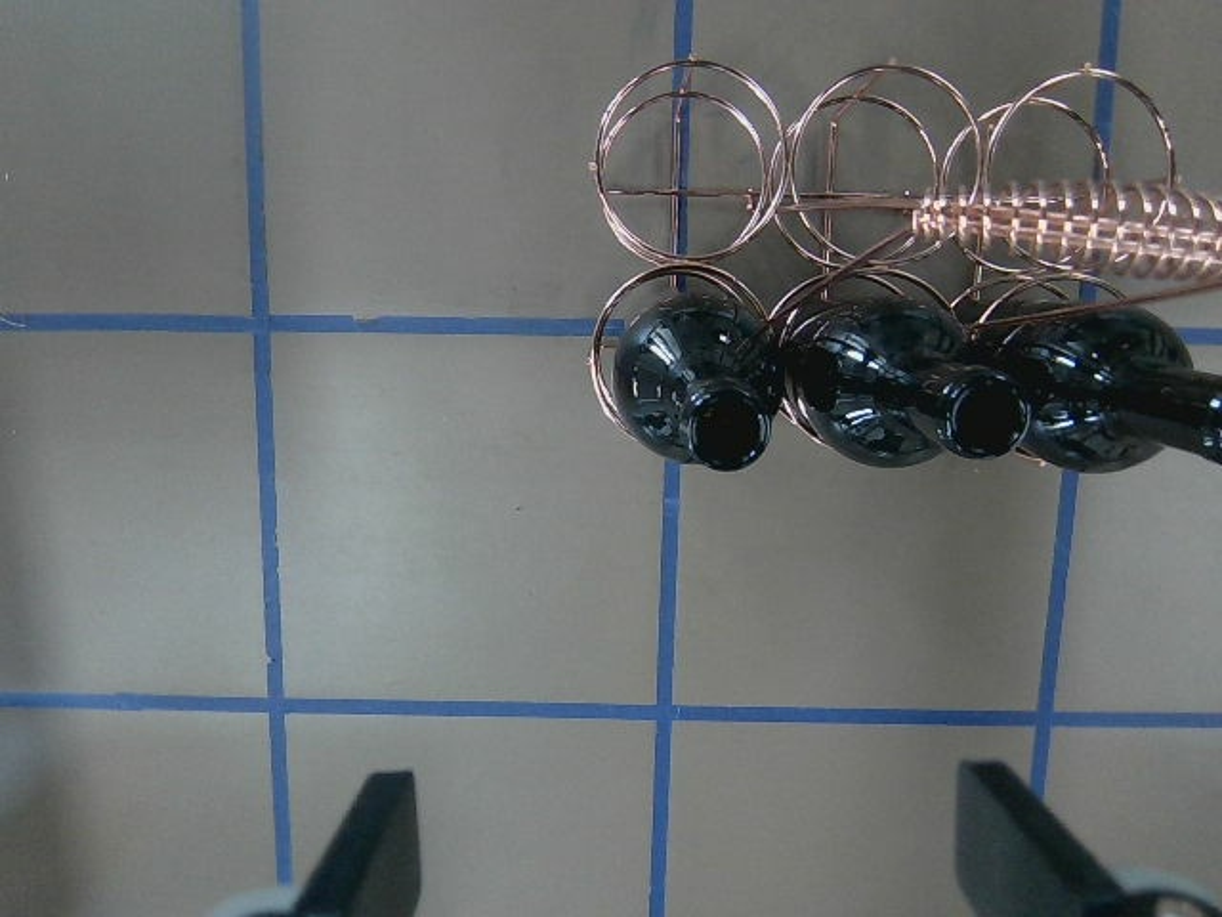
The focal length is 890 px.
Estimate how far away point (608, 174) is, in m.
0.51
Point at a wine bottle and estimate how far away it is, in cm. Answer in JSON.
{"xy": [697, 383], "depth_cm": 30.2}
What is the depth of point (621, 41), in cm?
49.6
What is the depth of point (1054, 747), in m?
0.56
